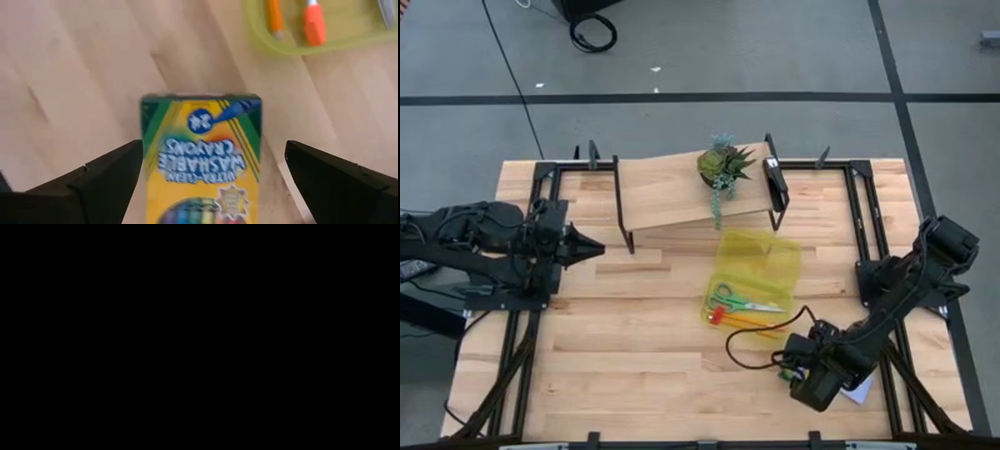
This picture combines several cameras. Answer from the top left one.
which direction should the robot hand go, and how much, to face the crayon box near (200, 155) straight on
Answer: left: 0.3 inches / down: 0.4 inches
In the direction the gripper is pointing, how far off is the crayon box near (200, 155)?
Answer: 0.4 inches
